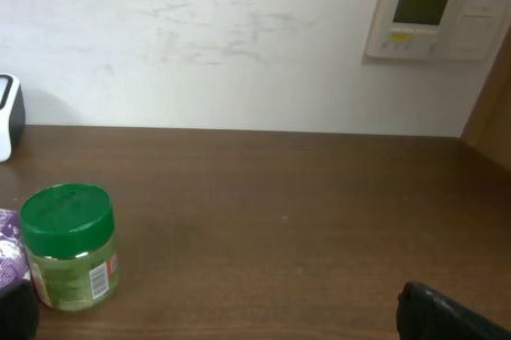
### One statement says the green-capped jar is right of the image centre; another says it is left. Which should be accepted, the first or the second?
The second

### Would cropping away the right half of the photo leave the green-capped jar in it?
Yes

